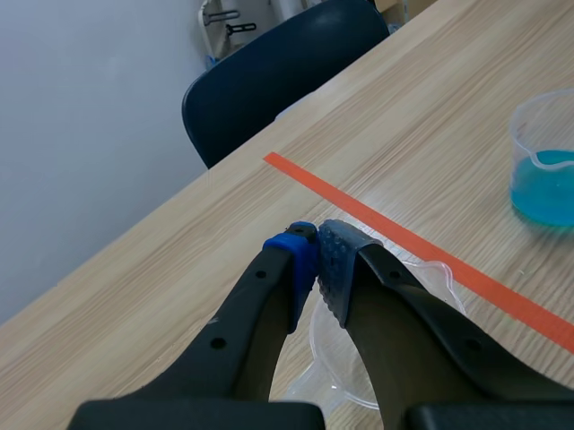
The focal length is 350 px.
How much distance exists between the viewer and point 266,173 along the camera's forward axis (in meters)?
0.487

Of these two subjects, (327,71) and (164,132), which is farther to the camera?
(164,132)

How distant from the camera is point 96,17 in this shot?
1114 mm

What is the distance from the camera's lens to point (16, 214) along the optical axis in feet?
2.301

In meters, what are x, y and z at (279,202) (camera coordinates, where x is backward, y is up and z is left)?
(-0.440, 0.024, 0.013)

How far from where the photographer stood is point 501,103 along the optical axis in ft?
1.402

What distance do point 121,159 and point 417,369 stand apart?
3.766 feet

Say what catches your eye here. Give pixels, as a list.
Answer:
- clear measuring cup [439, 278]

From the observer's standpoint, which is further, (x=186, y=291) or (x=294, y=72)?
(x=294, y=72)

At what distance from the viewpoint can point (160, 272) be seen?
42.8 centimetres

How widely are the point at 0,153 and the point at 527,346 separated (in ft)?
2.964

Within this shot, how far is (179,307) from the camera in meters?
0.383

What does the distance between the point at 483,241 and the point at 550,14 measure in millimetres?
430

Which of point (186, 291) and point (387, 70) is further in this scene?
point (387, 70)

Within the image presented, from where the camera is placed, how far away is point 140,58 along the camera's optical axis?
1.304 meters

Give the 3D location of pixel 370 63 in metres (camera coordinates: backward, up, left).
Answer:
(-0.590, 0.268, -0.137)

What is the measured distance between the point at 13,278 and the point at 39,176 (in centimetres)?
23.7

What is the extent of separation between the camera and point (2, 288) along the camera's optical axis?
64.0 centimetres
